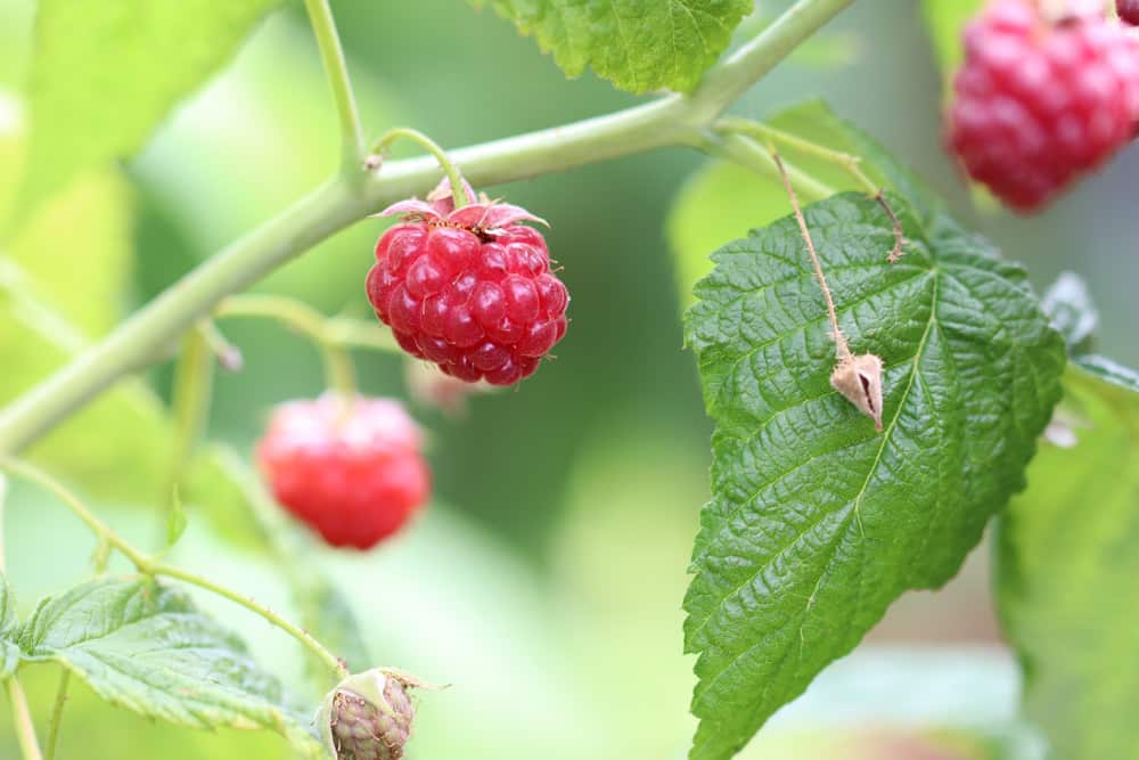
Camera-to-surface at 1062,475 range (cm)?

21.3 centimeters

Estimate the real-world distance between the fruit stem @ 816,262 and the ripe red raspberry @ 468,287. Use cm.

3.2 centimeters

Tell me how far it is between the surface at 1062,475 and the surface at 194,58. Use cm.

10.4 centimeters

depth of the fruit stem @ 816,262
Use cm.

17.5 centimeters

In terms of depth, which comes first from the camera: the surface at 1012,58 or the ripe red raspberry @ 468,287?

The ripe red raspberry @ 468,287

